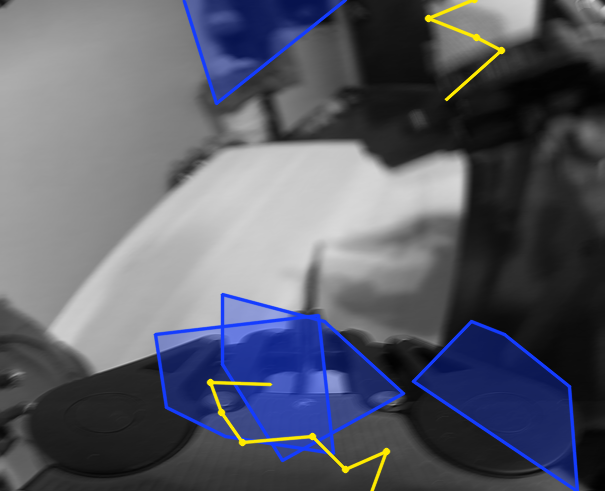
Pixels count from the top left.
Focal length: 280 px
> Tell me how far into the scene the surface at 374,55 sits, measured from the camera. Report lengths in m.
2.49
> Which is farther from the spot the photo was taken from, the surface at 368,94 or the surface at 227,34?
surface at 368,94
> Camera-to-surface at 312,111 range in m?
2.26
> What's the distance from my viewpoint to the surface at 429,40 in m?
2.08
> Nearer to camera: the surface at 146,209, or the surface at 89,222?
surface at 89,222
